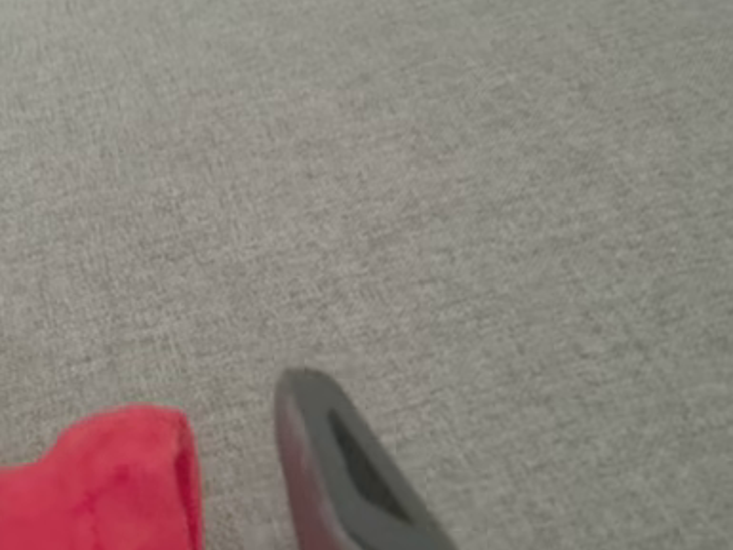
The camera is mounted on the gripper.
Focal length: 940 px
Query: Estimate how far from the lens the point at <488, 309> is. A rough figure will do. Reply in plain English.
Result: From the viewpoint of this photo, the point at <488, 309> is 16cm away.
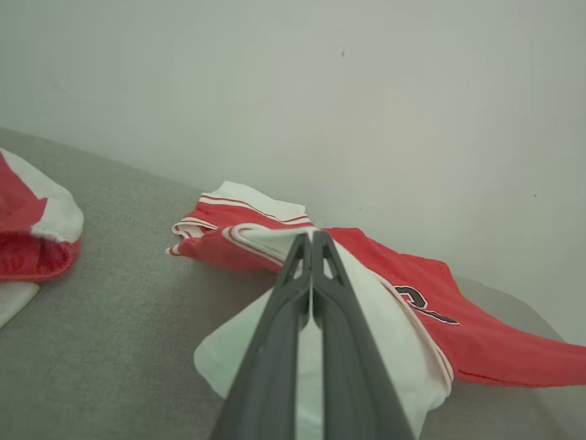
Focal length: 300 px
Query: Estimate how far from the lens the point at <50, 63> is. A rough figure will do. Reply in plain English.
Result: From the viewpoint of this photo, the point at <50, 63> is 43cm away.
